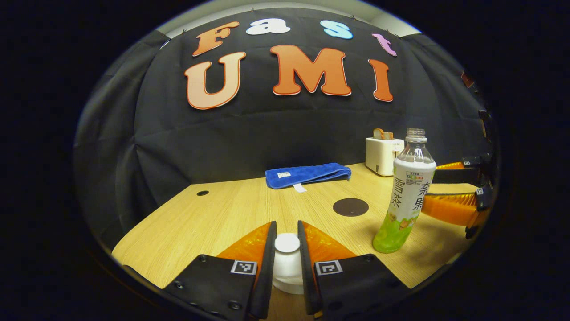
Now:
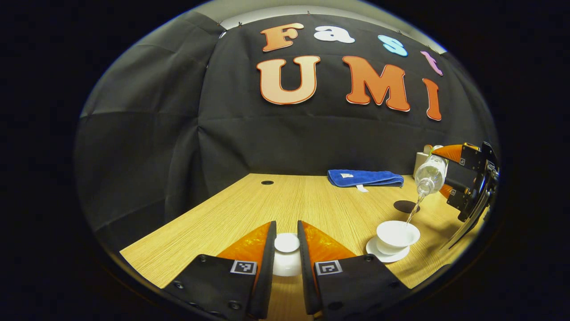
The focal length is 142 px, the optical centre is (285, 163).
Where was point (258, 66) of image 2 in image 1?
[186, 72]
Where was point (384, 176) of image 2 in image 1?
[326, 170]
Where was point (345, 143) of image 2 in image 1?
[277, 140]
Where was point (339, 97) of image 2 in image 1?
[266, 91]
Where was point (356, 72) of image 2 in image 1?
[284, 61]
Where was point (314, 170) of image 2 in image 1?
[251, 173]
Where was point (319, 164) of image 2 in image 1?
[255, 166]
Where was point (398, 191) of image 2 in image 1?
[344, 186]
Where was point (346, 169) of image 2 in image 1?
[285, 167]
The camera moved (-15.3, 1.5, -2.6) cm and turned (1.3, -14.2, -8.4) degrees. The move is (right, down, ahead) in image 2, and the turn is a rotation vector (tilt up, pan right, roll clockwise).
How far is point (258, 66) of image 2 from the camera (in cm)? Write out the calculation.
Same point in image 1: (186, 72)
Lens distortion: too large to triangulate
Estimated depth ≈ 55.9 cm
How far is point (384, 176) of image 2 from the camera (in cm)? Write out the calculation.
Same point in image 1: (326, 170)
Lens distortion: too large to triangulate
Estimated depth ≈ 54.8 cm
